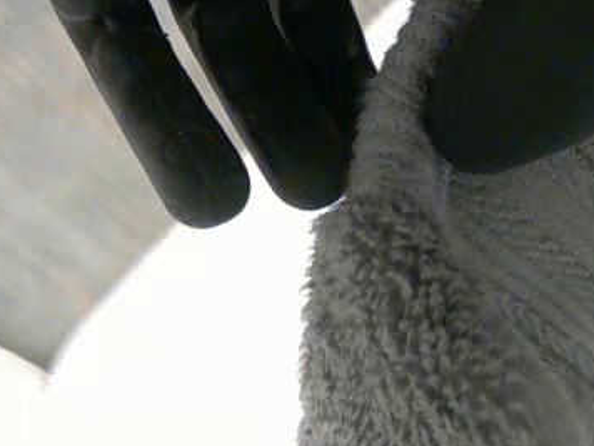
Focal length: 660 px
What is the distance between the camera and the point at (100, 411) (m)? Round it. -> about 0.62 metres
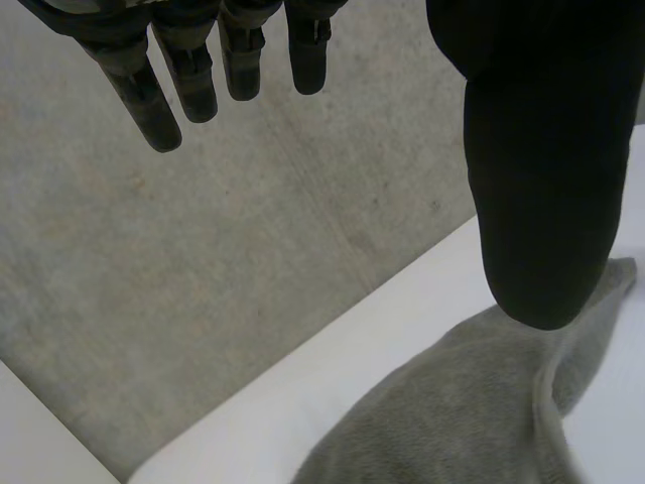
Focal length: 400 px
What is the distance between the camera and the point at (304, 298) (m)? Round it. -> about 0.76 metres
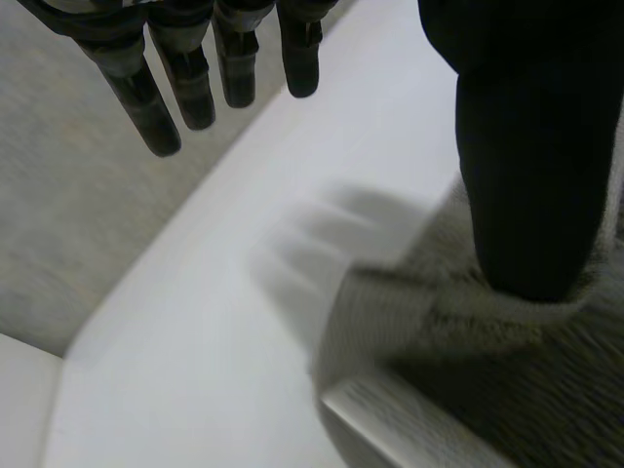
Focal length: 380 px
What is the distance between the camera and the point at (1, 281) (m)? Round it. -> about 0.53 metres
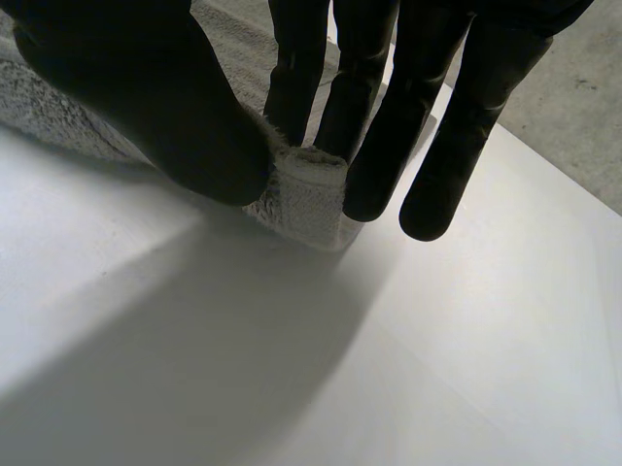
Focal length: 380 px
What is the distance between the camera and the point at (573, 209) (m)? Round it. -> about 0.48 metres
